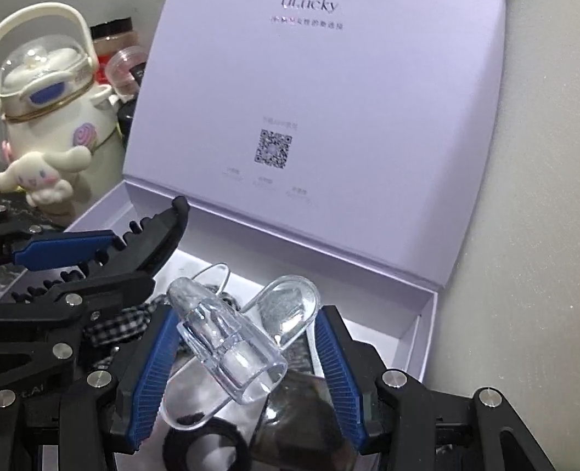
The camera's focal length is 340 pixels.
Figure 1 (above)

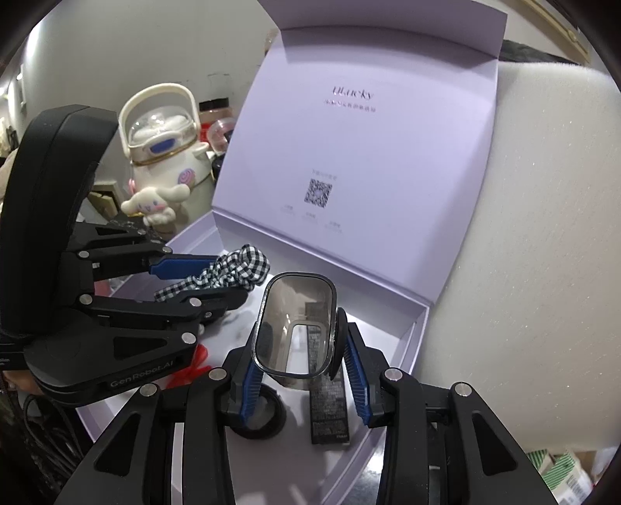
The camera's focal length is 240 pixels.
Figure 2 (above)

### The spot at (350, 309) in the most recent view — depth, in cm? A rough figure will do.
20

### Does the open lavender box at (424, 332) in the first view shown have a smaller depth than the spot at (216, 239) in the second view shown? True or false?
true

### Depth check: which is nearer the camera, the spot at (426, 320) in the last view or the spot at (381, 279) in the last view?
spot at (426, 320) in the last view

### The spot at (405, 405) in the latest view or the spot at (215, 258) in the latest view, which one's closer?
spot at (405, 405) in the latest view

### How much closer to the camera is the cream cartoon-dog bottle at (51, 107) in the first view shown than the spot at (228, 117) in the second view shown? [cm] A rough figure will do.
19

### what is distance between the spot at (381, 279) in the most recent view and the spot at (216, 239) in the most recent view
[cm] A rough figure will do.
18

